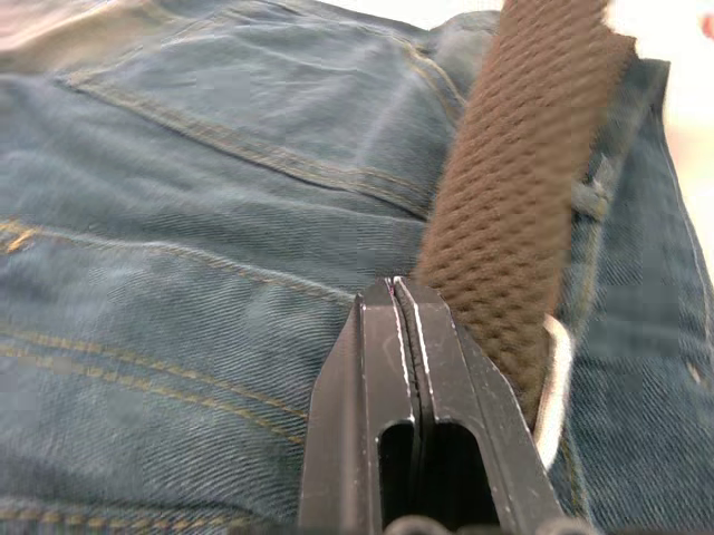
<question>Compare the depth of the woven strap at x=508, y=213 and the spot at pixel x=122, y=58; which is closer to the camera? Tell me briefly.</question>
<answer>Closer: the woven strap at x=508, y=213</answer>
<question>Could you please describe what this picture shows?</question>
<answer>A dark gripper is positioned over blue denim with visible stitching, next to a brown textured strap with a pale metallic-looking piece by it.</answer>
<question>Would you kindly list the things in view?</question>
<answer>Blue denim, brown textured strap, pale metallic-looking piece, dark gripper</answer>
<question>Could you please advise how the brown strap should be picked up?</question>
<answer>Pinch it gently across its narrow width.</answer>
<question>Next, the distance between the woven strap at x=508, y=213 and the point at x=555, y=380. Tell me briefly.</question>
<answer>It's about 1.5 inches.</answer>
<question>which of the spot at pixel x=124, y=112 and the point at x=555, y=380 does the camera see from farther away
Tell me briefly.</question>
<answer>The spot at pixel x=124, y=112, by depth.</answer>
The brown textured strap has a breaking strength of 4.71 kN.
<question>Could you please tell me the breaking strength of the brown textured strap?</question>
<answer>The brown textured strap has a breaking strength of 4.71 kN.</answer>
